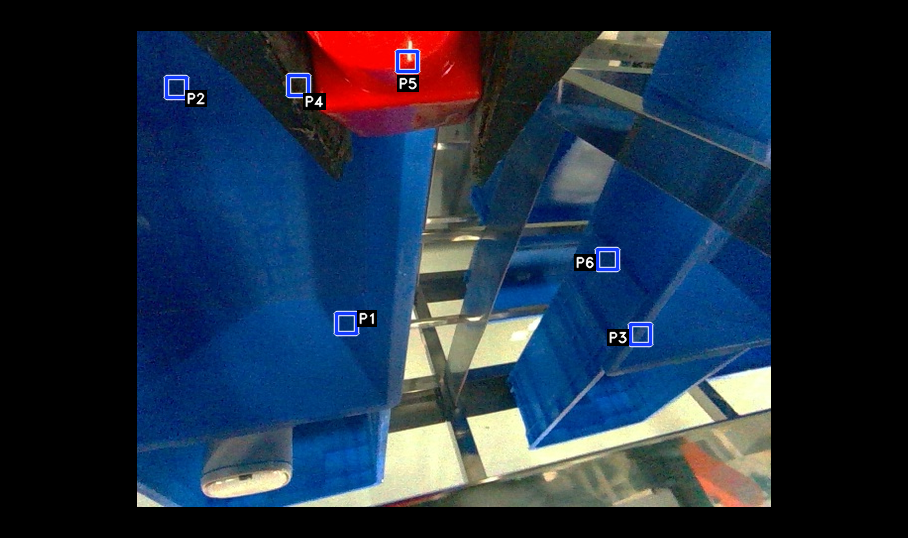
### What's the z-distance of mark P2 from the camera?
Roughly 32.5 centimetres.

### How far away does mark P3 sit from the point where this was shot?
Roughly 50.0 centimetres.

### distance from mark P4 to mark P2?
Roughly 34.2 centimetres.

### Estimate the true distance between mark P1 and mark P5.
Roughly 49.9 centimetres.

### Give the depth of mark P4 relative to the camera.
Roughly 6.9 centimetres.

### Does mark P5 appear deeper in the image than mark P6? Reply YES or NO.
NO.

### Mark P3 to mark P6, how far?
Roughly 10.5 centimetres.

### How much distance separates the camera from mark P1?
Roughly 53.4 centimetres.

